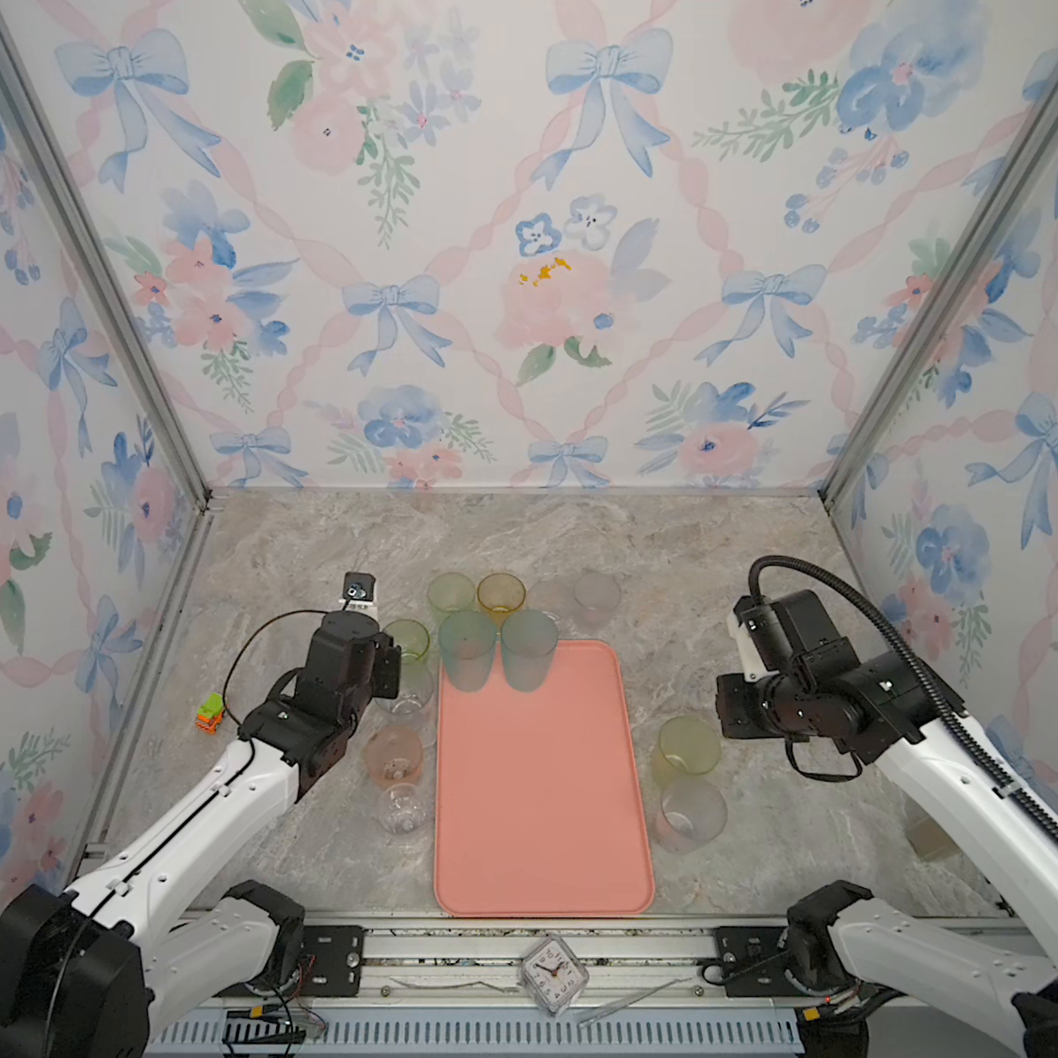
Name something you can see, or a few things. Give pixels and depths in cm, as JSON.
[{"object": "yellow green cup", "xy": [677, 753], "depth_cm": 91.1}, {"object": "clear pinkish cup", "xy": [691, 814], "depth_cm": 86.1}, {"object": "small clear glass", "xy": [402, 810], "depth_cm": 86.7}, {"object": "clear textured cup", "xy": [599, 591], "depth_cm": 100.9}, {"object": "pink rectangular tray", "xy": [539, 813], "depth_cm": 85.8}, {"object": "amber yellow cup", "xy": [503, 587], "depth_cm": 102.7}]
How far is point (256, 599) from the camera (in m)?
1.095
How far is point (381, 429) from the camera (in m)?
1.182
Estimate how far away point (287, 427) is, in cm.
118.0
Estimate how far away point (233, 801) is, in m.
0.517
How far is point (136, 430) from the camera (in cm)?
108.2
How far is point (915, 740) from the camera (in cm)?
48.0
